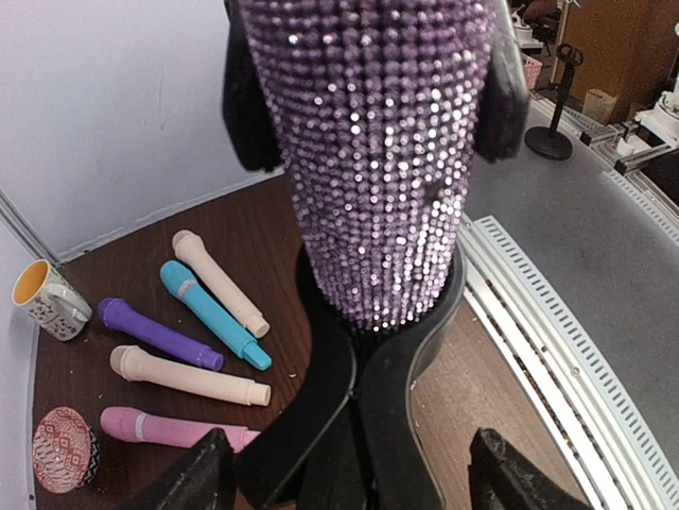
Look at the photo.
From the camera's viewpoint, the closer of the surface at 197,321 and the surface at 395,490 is the surface at 395,490.
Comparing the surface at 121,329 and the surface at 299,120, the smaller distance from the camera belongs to the surface at 299,120.
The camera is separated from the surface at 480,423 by 37 cm.
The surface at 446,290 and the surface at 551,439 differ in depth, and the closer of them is the surface at 446,290.
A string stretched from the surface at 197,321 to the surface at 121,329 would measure 12 cm.
